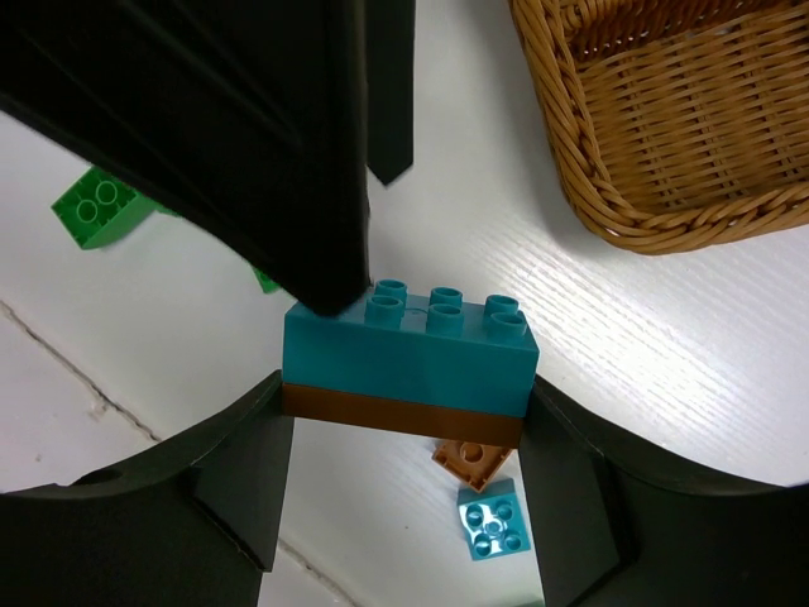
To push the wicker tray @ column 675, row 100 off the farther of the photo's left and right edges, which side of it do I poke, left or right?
right
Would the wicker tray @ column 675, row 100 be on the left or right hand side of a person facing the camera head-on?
left
